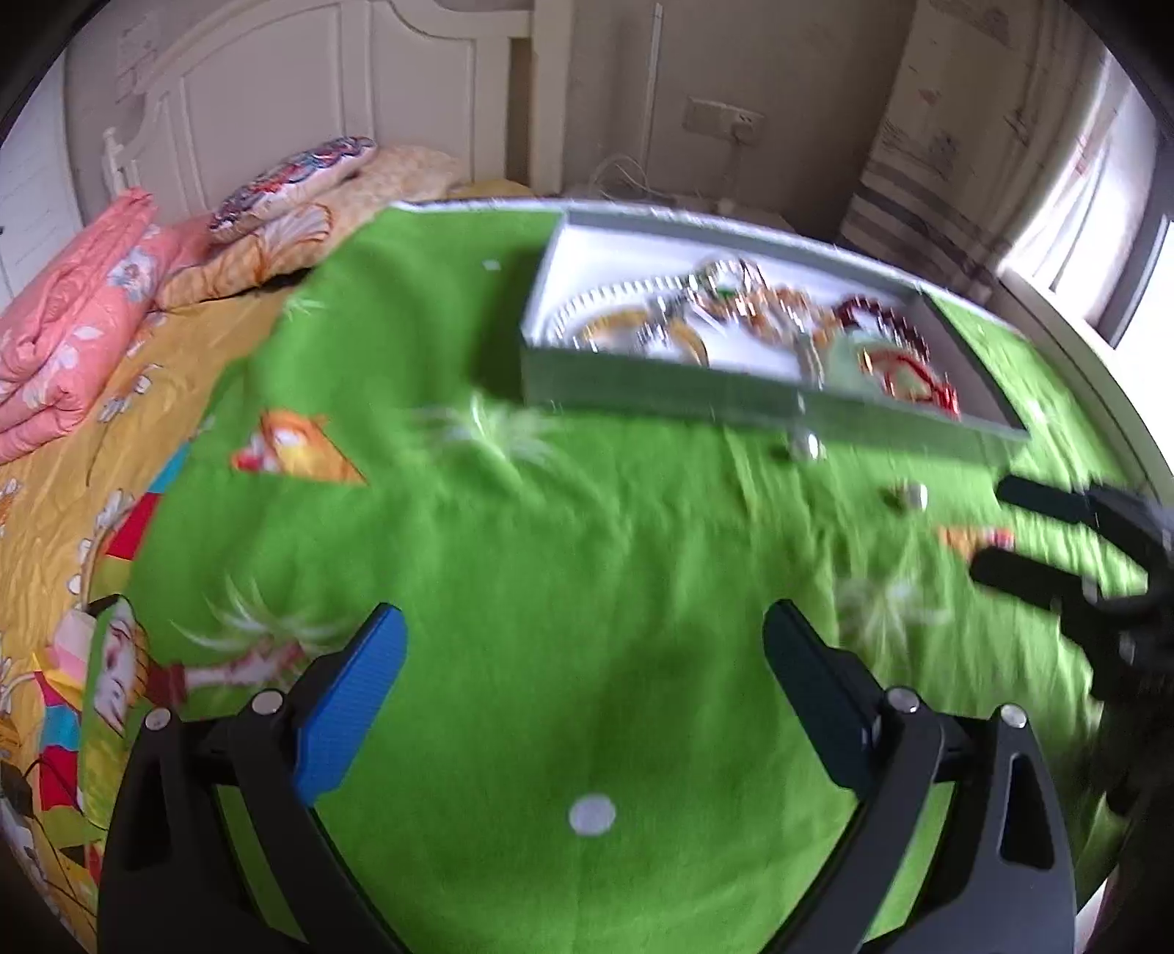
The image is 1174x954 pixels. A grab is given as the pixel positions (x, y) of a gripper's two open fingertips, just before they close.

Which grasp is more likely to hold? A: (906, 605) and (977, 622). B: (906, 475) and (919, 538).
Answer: B

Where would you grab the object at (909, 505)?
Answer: [[905, 478], [911, 531]]

